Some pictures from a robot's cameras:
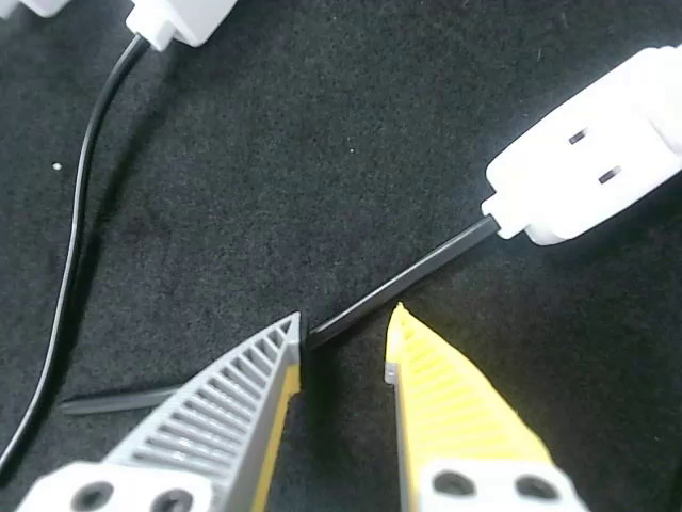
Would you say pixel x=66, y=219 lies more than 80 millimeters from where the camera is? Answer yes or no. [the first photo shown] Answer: yes
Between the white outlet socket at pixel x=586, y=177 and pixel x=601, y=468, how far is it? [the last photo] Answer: 79 millimeters
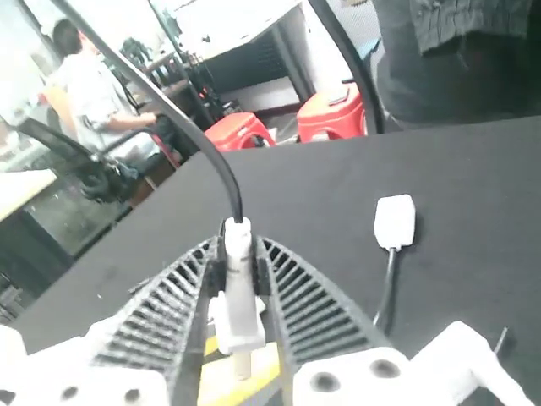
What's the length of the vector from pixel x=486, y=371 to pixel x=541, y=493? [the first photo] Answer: 63 millimeters
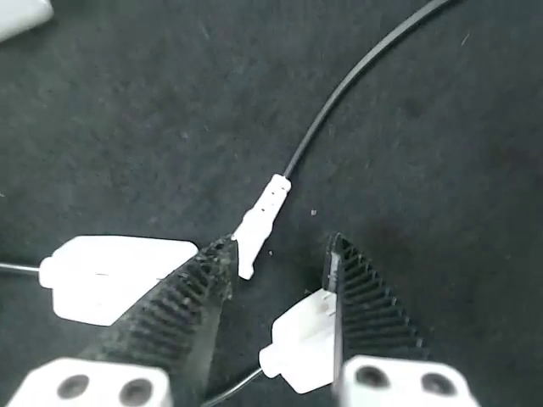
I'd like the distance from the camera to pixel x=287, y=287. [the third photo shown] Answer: 162 millimeters
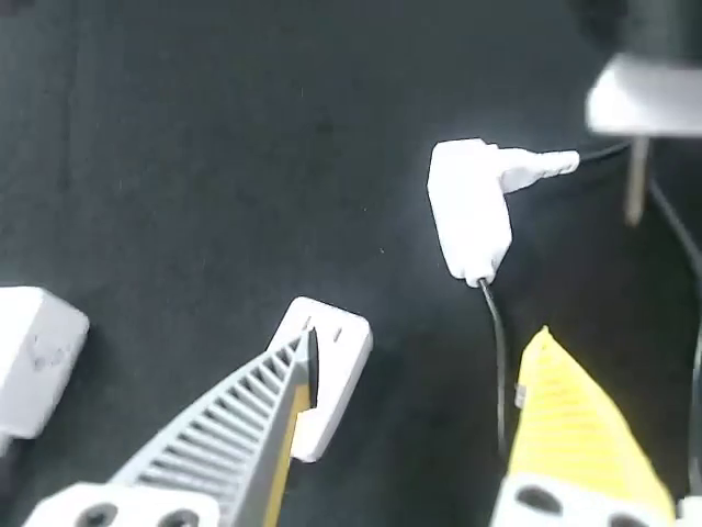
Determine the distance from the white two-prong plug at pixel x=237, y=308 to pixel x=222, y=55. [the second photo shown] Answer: 2612 millimeters
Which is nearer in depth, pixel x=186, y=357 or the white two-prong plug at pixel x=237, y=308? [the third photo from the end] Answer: pixel x=186, y=357
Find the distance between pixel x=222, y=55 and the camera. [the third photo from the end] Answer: 2537 millimeters
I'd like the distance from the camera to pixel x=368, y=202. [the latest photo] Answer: 225 millimeters
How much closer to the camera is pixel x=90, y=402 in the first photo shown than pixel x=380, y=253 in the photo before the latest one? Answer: 22 millimeters
